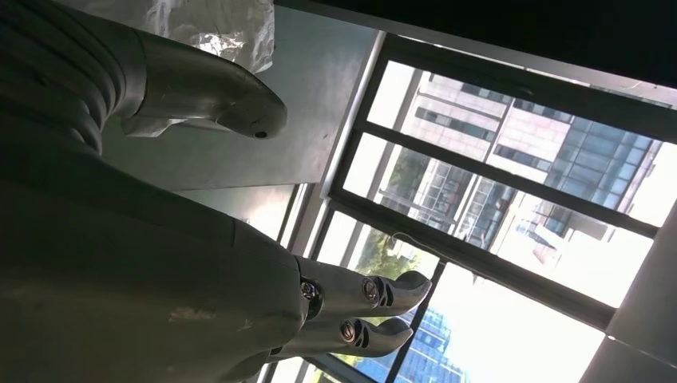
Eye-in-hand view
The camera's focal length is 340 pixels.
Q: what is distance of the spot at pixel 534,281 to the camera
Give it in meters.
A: 2.141 meters
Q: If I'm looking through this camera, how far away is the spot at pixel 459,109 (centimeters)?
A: 233.8 centimeters
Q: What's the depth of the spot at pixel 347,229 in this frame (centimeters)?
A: 265.1 centimeters
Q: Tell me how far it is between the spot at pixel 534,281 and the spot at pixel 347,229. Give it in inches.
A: 51.0 inches
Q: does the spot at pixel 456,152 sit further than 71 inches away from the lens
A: yes
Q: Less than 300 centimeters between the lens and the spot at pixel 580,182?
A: yes
